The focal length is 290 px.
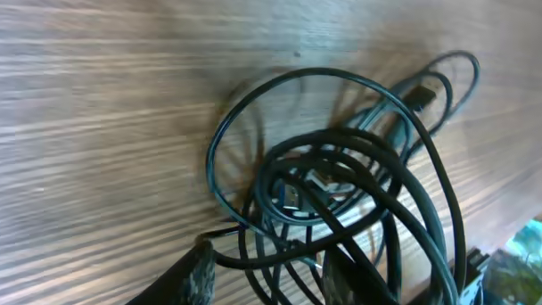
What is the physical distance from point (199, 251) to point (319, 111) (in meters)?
0.103

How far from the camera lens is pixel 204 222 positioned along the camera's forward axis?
0.141 metres

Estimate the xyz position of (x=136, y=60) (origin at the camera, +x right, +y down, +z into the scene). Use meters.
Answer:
(-0.047, -0.032, 0.102)

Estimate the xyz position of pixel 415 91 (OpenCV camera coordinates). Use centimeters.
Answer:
(10.2, -4.3, 20.2)

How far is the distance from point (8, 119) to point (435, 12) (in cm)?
22.8

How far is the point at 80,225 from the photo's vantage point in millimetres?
109

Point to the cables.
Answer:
(343,162)

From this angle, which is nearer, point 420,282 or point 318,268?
point 318,268

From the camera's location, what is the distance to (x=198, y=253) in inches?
3.19

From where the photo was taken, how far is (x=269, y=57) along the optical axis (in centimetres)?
13.1

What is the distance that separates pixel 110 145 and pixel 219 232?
2.65 inches

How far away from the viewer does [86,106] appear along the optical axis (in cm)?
9.8

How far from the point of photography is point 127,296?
0.130 metres

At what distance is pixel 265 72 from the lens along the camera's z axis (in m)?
0.132

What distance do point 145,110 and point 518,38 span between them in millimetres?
338

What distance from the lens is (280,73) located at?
0.448 ft

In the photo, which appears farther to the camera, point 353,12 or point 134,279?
point 353,12

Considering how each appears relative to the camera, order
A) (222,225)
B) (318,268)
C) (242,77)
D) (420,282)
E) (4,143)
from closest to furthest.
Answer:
(4,143) < (242,77) < (222,225) < (318,268) < (420,282)
